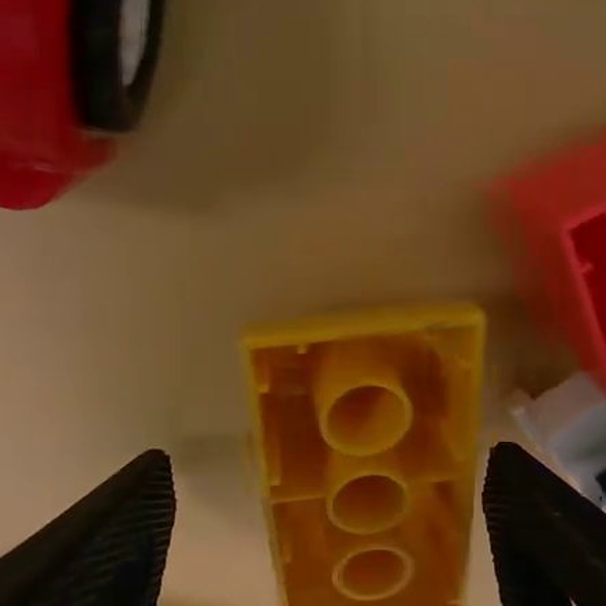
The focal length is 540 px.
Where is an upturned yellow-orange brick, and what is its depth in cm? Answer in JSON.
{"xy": [368, 508], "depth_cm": 8.4}
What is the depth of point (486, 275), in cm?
9.4
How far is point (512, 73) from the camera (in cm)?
8.1
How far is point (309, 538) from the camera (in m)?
0.088
